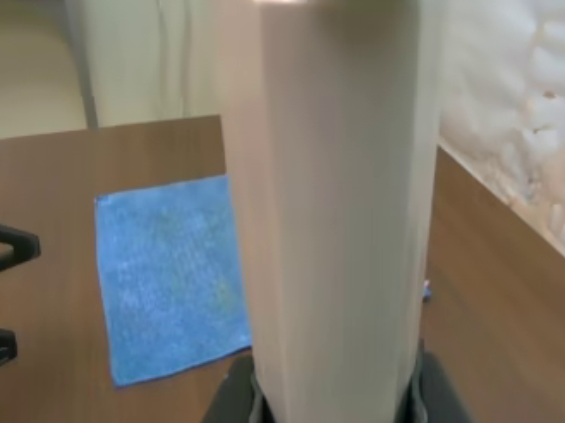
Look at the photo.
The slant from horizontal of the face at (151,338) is 1 deg.
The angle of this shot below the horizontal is 34 deg.
